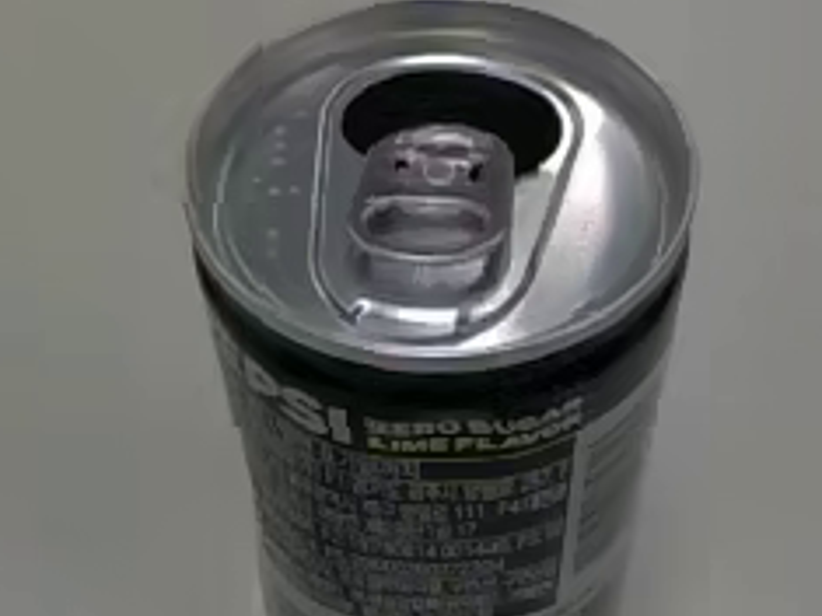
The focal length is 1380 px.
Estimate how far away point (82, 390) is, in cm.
24.7
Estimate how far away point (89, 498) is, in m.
0.23
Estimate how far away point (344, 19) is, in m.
0.16
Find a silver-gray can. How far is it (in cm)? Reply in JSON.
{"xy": [445, 309], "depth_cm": 12.9}
